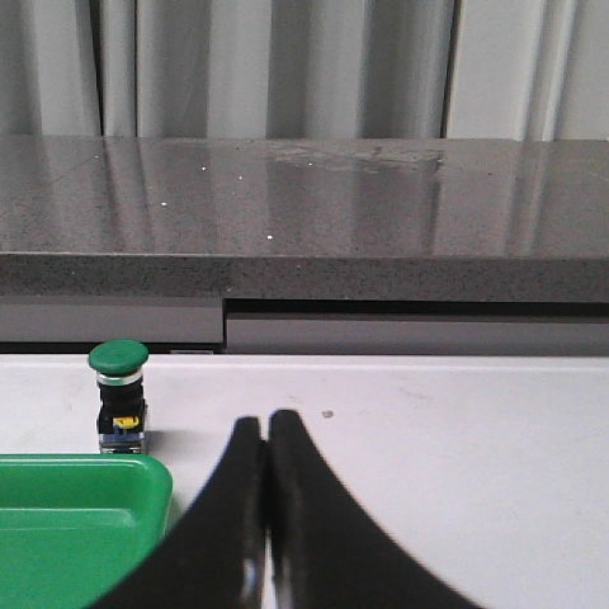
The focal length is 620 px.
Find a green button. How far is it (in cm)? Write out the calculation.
Pixel: (117, 358)
Edge pixels: (89, 357), (147, 357)
Size in pixels = 147 - 89 = 58 px
Actual size ≈ 3.7 cm
Depth = focal length × actual size / size in pixels = 620 × 3.7 / 58 = 39.6 cm
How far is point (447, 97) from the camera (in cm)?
108.3
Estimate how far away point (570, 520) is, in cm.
38.0
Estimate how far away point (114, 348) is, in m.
0.412
